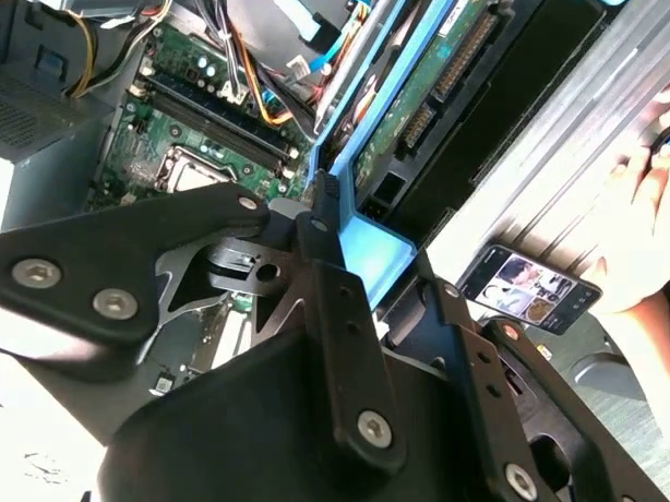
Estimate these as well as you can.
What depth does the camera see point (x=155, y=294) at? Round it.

0.07 m

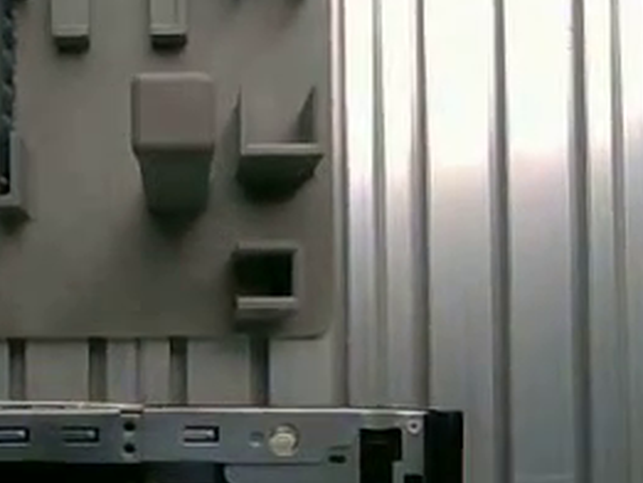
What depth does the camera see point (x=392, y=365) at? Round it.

0.48 m

